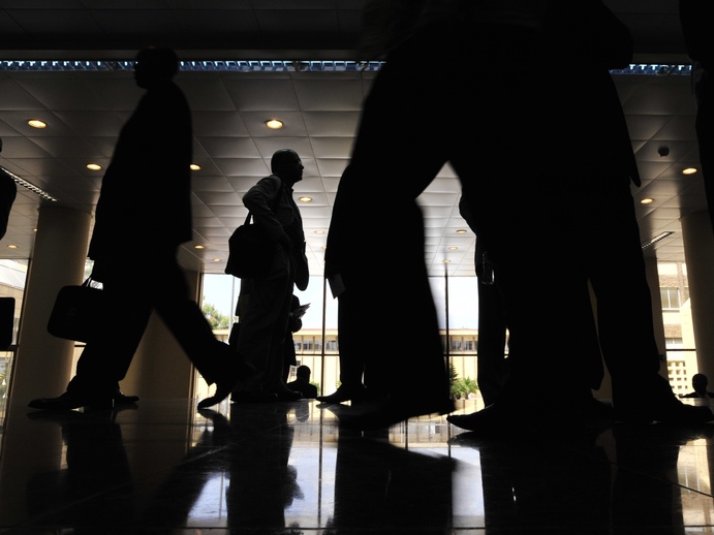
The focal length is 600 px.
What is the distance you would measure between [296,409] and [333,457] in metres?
1.52

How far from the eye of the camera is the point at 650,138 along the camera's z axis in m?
7.19

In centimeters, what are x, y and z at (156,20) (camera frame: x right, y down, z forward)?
(-170, -212, 516)

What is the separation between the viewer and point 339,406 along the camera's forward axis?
2850mm

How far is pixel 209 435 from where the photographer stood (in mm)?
1323

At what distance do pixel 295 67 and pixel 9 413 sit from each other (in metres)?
4.51

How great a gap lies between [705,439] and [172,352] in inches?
574

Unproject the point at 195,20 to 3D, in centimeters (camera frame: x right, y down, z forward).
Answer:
(-137, -212, 514)

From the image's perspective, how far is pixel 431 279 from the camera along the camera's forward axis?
126 cm

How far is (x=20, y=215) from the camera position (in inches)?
433

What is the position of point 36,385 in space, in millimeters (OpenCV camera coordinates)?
(-4728, 1742, 9255)

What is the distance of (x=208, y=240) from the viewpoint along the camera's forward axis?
12.5 metres

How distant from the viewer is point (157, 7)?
16.3ft

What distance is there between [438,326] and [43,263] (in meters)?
9.86

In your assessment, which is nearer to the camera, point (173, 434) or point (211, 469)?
point (211, 469)

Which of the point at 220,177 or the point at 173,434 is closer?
the point at 173,434

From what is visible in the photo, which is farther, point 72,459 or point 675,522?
point 72,459

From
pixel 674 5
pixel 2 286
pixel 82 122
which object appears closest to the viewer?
pixel 674 5

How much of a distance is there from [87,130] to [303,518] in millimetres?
7734

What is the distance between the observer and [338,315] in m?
3.77

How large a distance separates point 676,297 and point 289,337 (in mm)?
13227

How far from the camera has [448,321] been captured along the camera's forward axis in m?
17.3

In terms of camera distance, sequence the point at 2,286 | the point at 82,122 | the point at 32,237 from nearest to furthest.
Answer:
1. the point at 82,122
2. the point at 32,237
3. the point at 2,286
